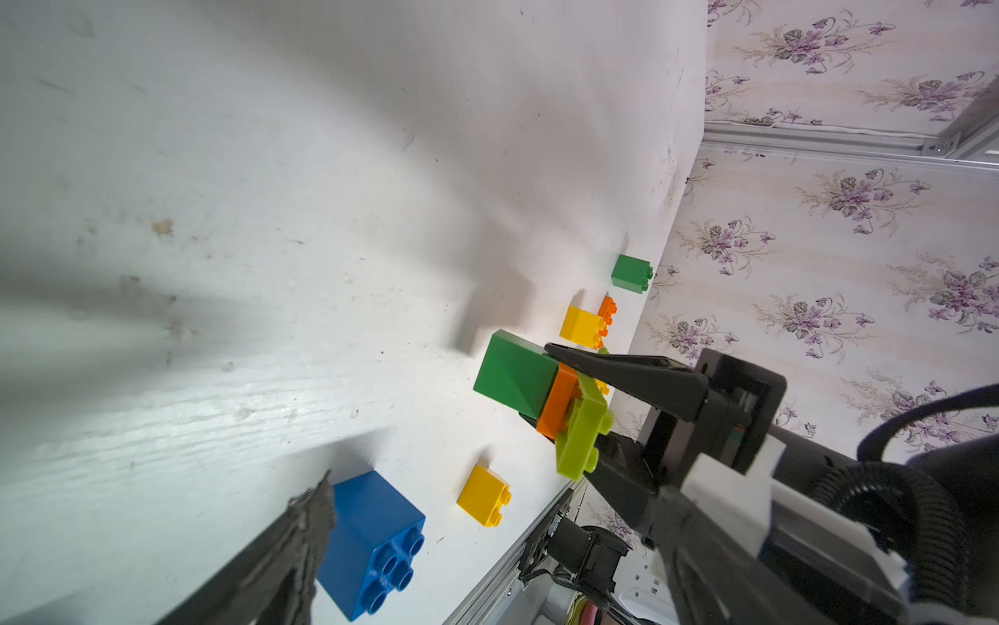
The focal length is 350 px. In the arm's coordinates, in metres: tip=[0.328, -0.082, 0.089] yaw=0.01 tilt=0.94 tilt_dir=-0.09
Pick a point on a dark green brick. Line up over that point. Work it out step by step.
Dark green brick: pixel (516, 376)
Spot straight below the gripper: (322, 375)
Error right in the image ≈ 0.081 m
Error up in the image ≈ -0.038 m
Image right, in the arm's axes = (cos(yaw), sin(yaw)) = (cos(0.01), sin(0.01)) = (1.000, 0.010)
Image up, in the arm's axes = (-sin(yaw), cos(yaw)) = (-0.010, 1.000)
Move = error right × image right + error up × image up = 0.081 × (1.000, 0.010) + (-0.038) × (-0.010, 1.000) = (0.081, -0.037) m
New position = tip + move = (0.328, -0.082) + (0.081, -0.037) = (0.409, -0.119) m
Distance to move = √(0.081² + (-0.037)²) = 0.089 m
Lined up to begin with (within 0.02 m)? 0.089 ≥ 0.02, so no
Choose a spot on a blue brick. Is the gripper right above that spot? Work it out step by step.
Blue brick: pixel (373, 541)
Spot straight below the gripper: (322, 375)
Error right in the image ≈ -0.013 m (as if seen from straight overhead; perspective puts the point's pixel right of the landing spot)
Error up in the image ≈ -0.055 m
Image right, in the arm's axes = (cos(yaw), sin(yaw)) = (cos(0.01), sin(0.01)) = (1.000, 0.010)
Image up, in the arm's axes = (-sin(yaw), cos(yaw)) = (-0.010, 1.000)
Move = error right × image right + error up × image up = -0.013 × (1.000, 0.010) + (-0.055) × (-0.010, 1.000) = (-0.012, -0.055) m
New position = tip + move = (0.328, -0.082) + (-0.012, -0.055) = (0.316, -0.137) m
Distance to move = √((-0.012)² + (-0.055)²) = 0.056 m
Lined up (within 0.02 m)? 0.056 ≥ 0.02, so no
